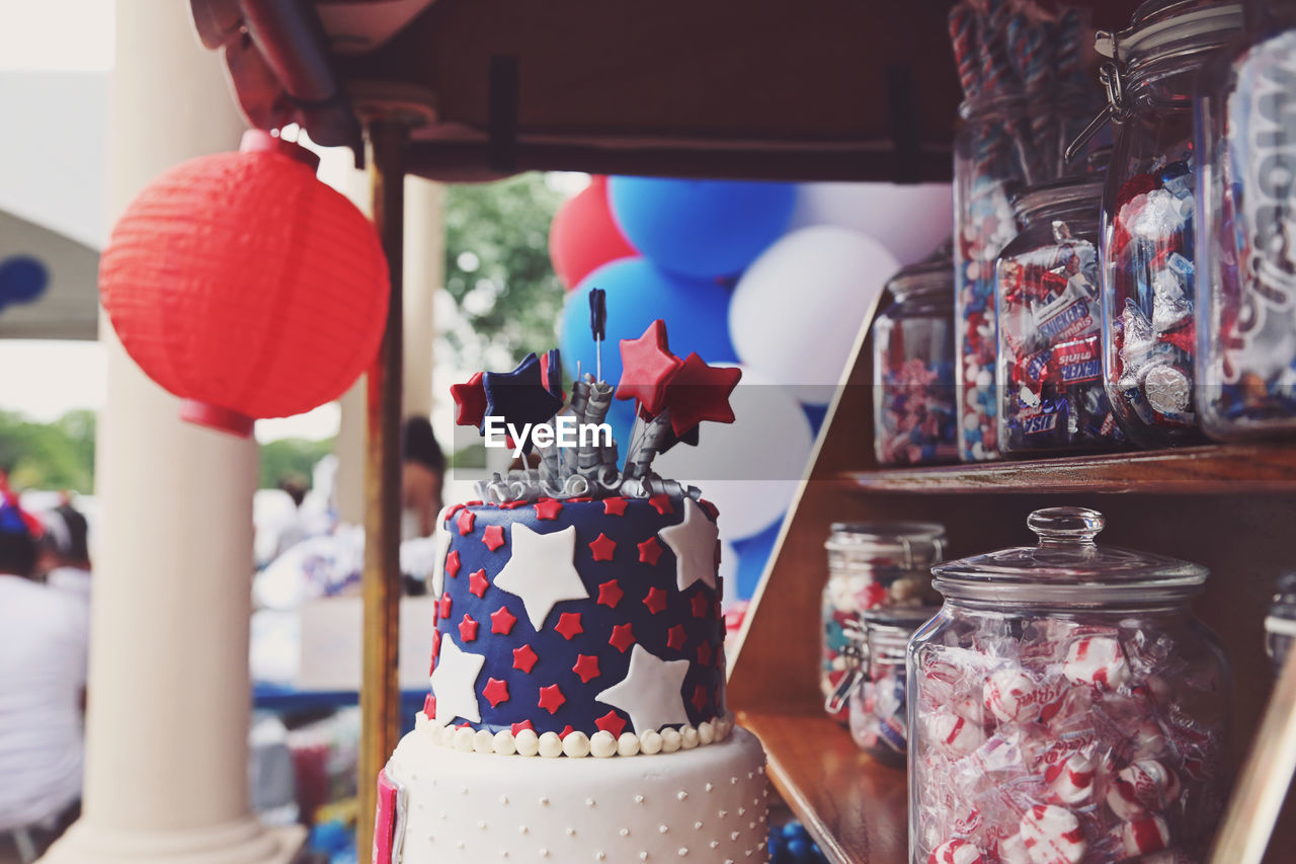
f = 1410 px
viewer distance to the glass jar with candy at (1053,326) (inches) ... 31.9
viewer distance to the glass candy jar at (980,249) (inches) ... 38.7
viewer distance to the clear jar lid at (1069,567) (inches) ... 29.5
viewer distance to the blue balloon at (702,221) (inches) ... 73.2
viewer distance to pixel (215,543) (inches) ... 65.2
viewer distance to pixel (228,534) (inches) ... 65.7
